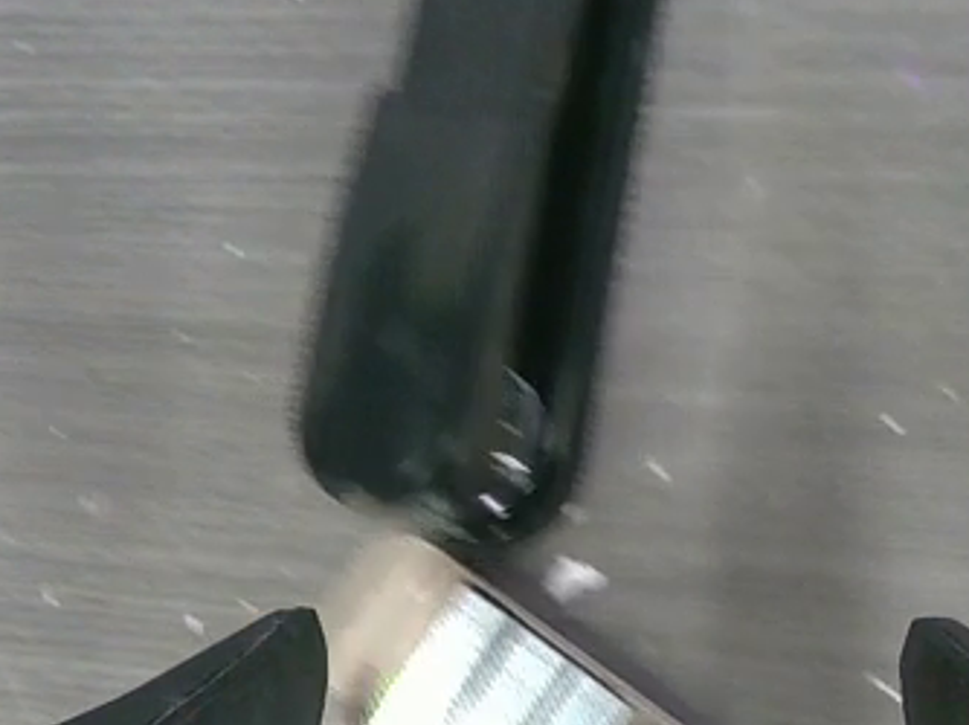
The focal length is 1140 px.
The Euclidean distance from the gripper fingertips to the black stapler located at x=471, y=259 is 0.059 m.
